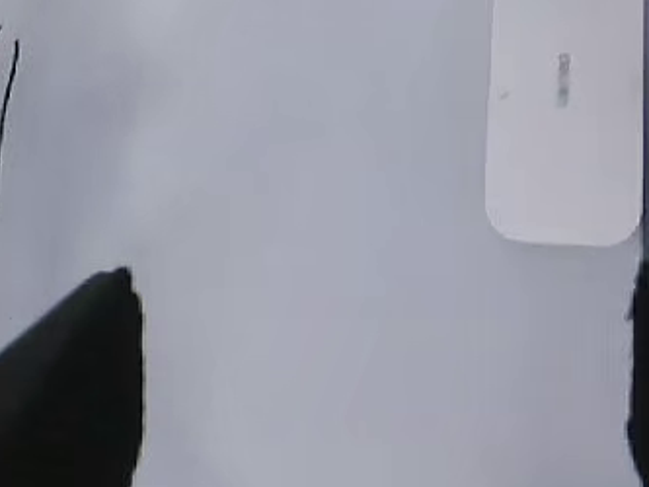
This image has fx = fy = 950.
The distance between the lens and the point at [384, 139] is 43.0 centimeters.
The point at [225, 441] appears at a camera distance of 43.0 centimeters.
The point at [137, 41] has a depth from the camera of 47.3 centimeters.
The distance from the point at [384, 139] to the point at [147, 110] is 12.0 centimeters.
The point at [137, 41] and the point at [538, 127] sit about 20.6 centimeters from each other.
